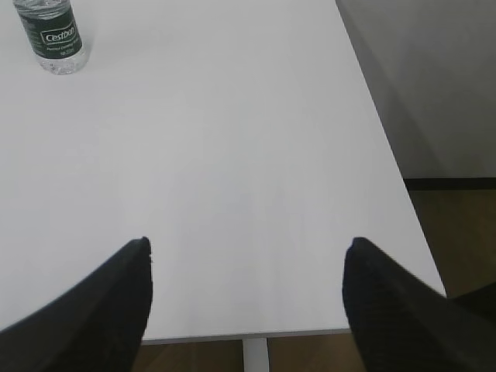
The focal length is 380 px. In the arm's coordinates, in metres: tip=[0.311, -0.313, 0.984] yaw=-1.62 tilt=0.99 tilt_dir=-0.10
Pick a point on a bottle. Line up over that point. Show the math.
Bottle: pixel (49, 22)
Where the gripper would land: (222, 351)
Error right in the image: about -0.199 m
Error up in the image: about 0.327 m
Image right, in the arm's axes = (cos(yaw), sin(yaw)) = (cos(-1.62), sin(-1.62)) = (-0.049, -0.999)
Image up, in the arm's axes = (-sin(yaw), cos(yaw)) = (0.999, -0.049)
Move = error right * image right + error up * image up = -0.199 * (-0.049, -0.999) + 0.327 * (0.999, -0.049) = (0.336, 0.183) m
Target = tip + move = (0.311, -0.313) + (0.336, 0.183) = (0.647, -0.130) m
Length of the move = sqrt(0.336^2 + 0.183^2) = 0.383 m
Lined up before moving (within 0.02 m)? 0.383 >= 0.02, so no
